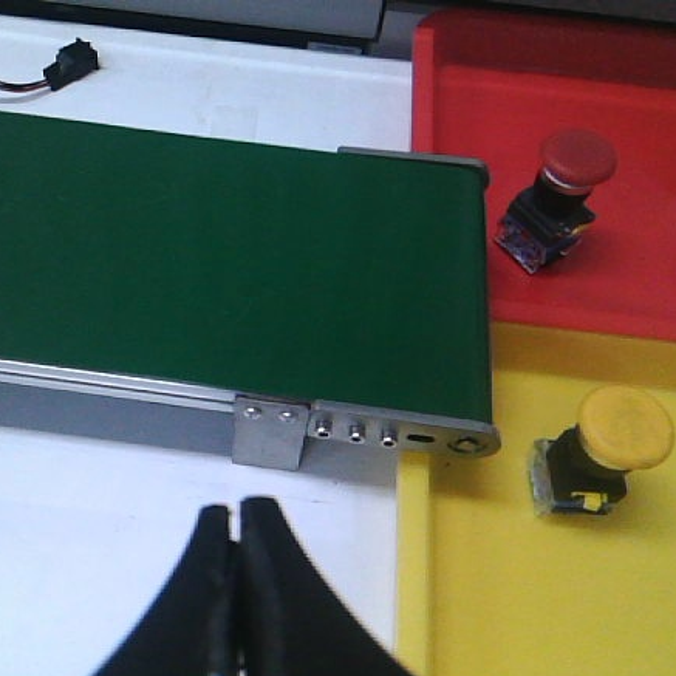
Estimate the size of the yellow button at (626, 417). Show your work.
Actual size ≈ 3.6 cm
Edge pixels: (626, 387), (626, 469)
Apparent size = 469 − 387 = 82 px
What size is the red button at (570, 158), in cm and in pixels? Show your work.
Actual size ≈ 3.6 cm
Edge pixels: (542, 158), (616, 158)
Apparent size = 616 − 542 = 74 px
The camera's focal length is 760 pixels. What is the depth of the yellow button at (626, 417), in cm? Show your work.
Distance from the camera = focal length × actual size ÷ apparent size = 760 × 3.6 ÷ 82 = 33.4 cm
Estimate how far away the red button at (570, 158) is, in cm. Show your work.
Distance from the camera = focal length × actual size ÷ apparent size = 760 × 3.6 ÷ 74 = 37.0 cm
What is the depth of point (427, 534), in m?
0.337
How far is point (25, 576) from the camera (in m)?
0.355
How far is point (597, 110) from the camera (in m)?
0.520
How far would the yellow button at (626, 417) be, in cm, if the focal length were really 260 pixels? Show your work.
Distance from the camera = focal length × actual size ÷ apparent size = 260 × 3.6 ÷ 82 = 11.4 cm
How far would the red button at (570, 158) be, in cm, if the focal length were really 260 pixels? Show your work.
Distance from the camera = focal length × actual size ÷ apparent size = 260 × 3.6 ÷ 74 = 12.6 cm
